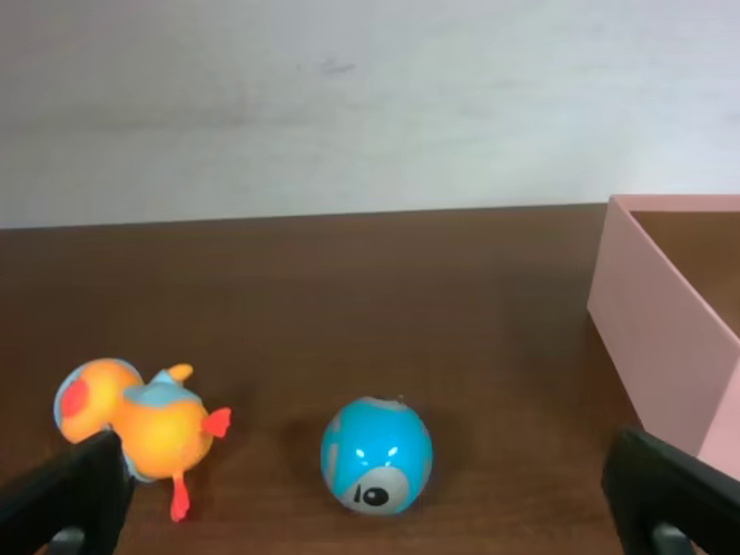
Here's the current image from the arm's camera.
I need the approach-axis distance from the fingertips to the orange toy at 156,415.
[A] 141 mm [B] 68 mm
[A]

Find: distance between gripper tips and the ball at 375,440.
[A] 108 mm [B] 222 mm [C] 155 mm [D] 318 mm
[C]

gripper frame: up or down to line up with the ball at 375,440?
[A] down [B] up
[A]

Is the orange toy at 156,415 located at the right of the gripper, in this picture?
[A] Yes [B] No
[B]

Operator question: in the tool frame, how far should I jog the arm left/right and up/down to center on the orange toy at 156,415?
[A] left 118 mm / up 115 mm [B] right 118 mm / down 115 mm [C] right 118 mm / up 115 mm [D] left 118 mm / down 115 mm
[D]

